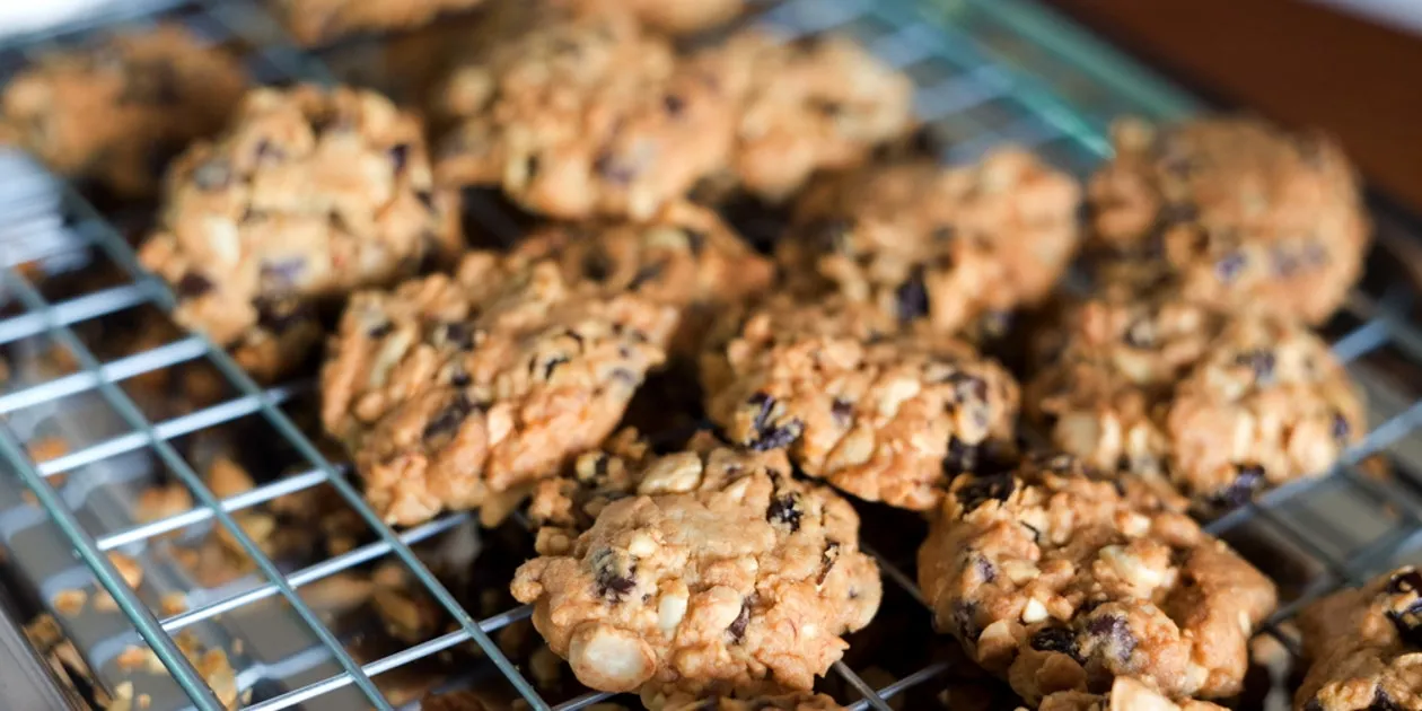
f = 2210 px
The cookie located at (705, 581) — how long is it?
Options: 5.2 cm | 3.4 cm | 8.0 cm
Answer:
5.2 cm
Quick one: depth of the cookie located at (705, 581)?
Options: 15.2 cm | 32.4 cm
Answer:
32.4 cm
